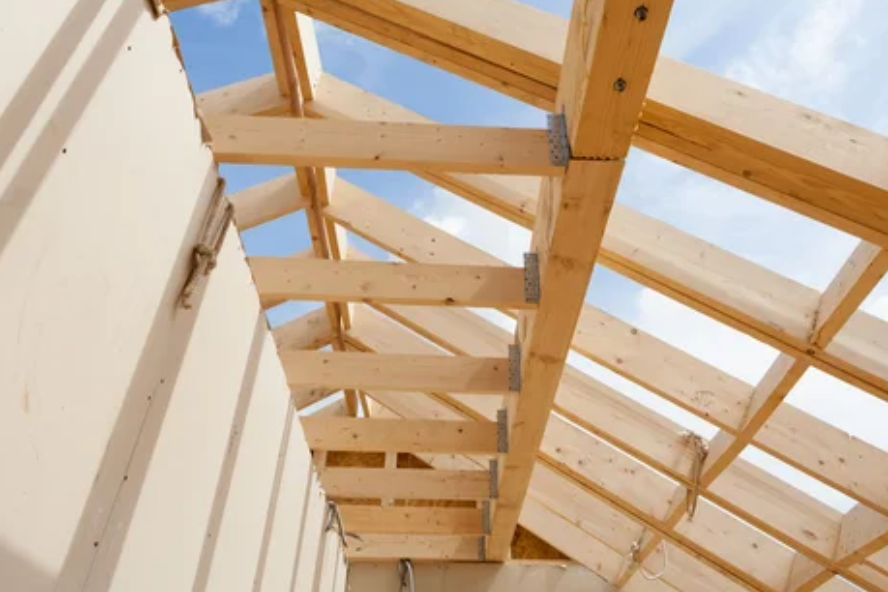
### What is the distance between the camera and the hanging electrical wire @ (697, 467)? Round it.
397cm.

